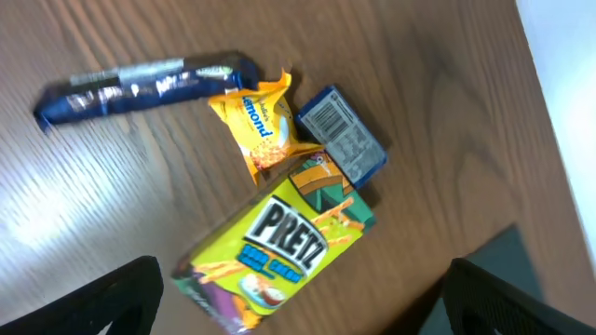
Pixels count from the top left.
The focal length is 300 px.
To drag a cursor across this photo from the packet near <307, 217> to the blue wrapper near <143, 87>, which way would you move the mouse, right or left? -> left
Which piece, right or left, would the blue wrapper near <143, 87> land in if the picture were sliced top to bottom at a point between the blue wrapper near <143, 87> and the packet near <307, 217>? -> left
